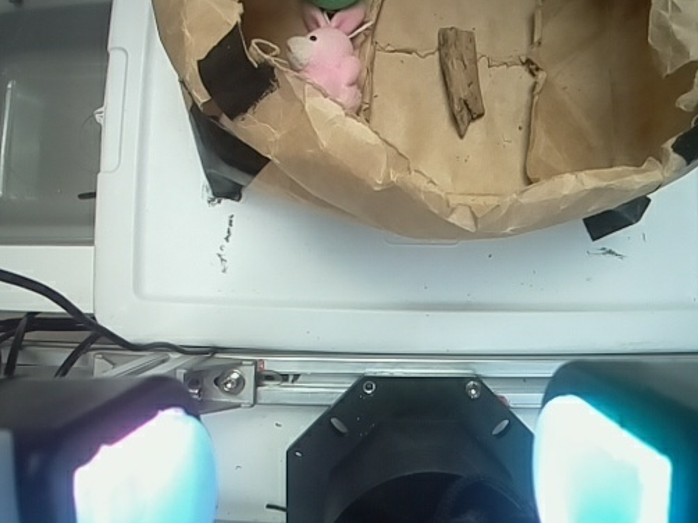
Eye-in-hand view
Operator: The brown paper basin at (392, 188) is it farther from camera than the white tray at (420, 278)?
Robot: no
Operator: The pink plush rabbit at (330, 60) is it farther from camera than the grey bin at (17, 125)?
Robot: no
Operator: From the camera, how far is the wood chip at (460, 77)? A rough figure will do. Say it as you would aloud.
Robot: twenty-seven centimetres
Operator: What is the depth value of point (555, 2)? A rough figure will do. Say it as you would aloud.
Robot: twenty-seven centimetres
